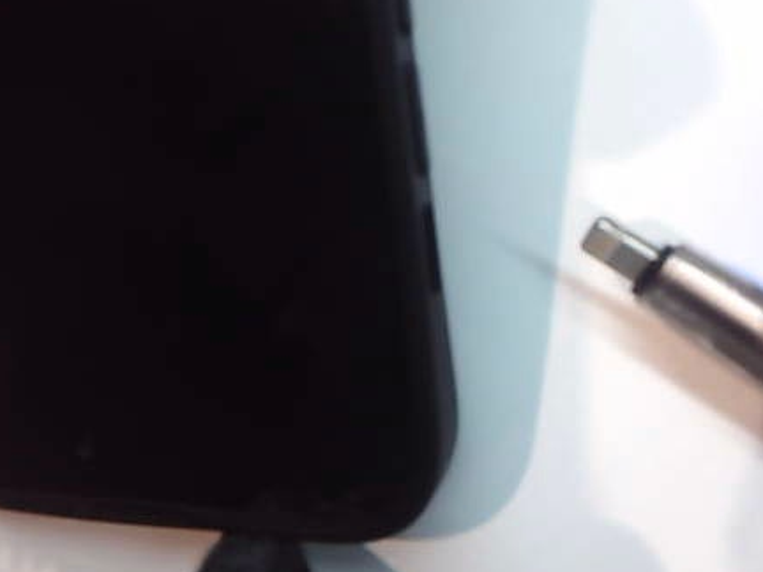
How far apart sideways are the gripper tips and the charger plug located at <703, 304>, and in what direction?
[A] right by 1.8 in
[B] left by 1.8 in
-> A
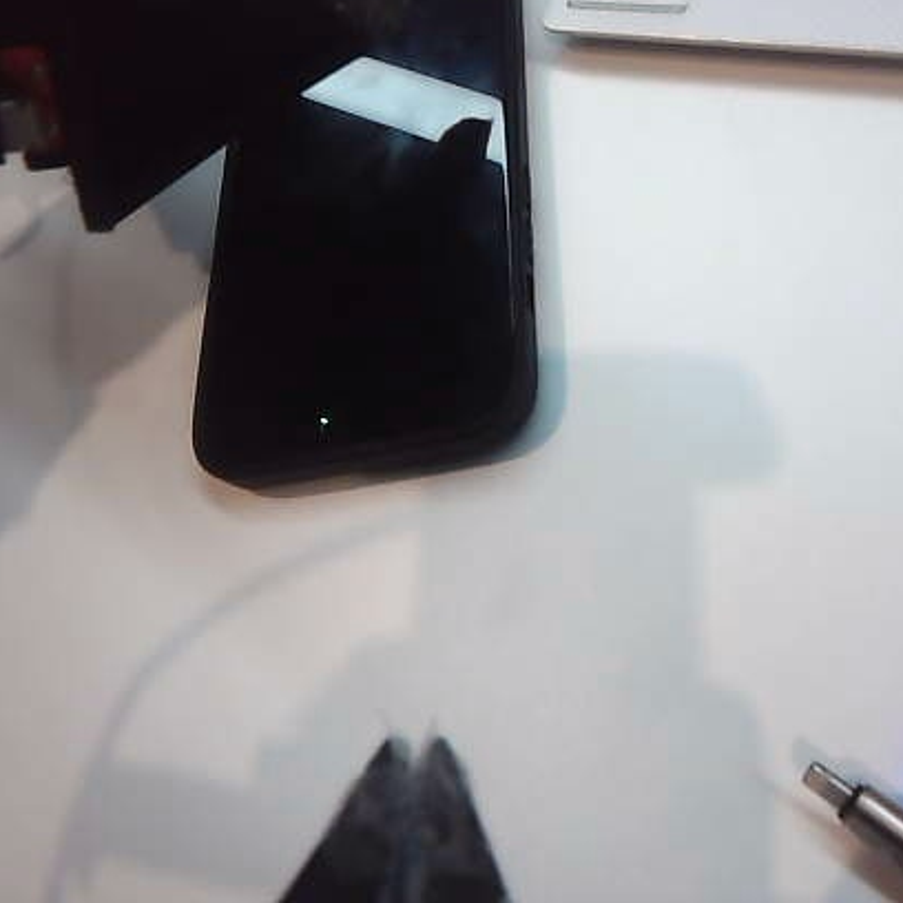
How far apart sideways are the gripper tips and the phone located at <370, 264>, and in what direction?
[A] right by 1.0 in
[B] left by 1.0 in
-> B
